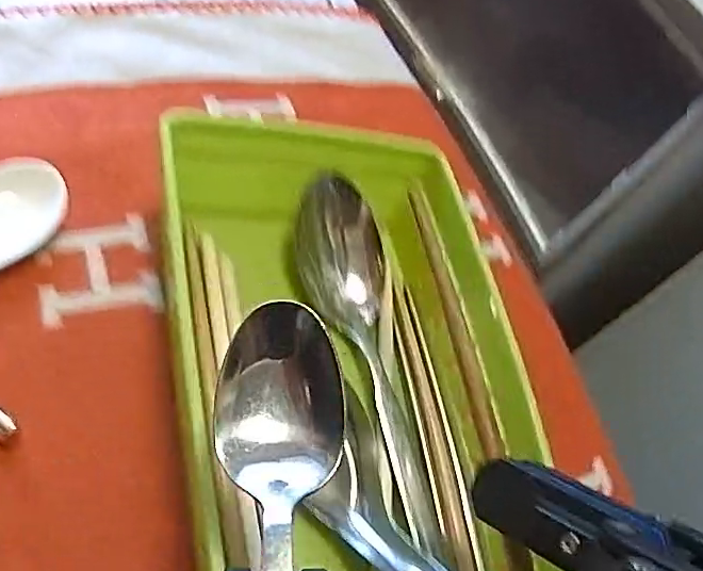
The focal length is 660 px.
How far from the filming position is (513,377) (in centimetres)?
22.8

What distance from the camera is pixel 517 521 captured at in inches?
6.34

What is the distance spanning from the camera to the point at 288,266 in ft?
0.888

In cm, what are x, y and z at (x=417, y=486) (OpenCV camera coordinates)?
(2.4, 7.1, 22.9)

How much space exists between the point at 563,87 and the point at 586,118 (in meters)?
0.048

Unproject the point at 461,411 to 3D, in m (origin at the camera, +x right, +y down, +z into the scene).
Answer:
(0.043, 0.047, 0.249)

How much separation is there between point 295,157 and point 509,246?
0.452ft

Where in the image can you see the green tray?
(190,188)

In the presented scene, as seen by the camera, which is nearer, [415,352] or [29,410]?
[29,410]

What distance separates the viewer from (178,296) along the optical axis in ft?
0.620

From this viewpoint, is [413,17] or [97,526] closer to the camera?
[97,526]

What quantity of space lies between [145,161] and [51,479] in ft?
0.485

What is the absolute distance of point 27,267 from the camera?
0.226 metres

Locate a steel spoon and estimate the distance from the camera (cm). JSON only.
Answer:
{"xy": [280, 406], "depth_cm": 13.9}

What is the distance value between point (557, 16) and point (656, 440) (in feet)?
1.560

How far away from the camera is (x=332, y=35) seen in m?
0.396

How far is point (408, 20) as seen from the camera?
2.980 feet

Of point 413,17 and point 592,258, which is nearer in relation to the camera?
point 592,258

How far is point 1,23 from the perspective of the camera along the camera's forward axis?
29.8 centimetres
